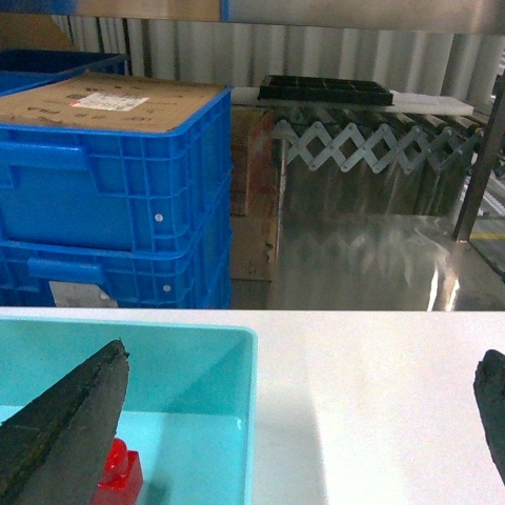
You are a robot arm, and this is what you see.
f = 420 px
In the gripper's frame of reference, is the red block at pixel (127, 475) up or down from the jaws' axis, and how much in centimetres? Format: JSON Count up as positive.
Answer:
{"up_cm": -20.9}
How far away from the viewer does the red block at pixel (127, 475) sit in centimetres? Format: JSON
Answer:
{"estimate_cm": 29.7}
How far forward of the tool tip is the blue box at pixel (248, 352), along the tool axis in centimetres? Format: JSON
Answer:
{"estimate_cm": 18.3}
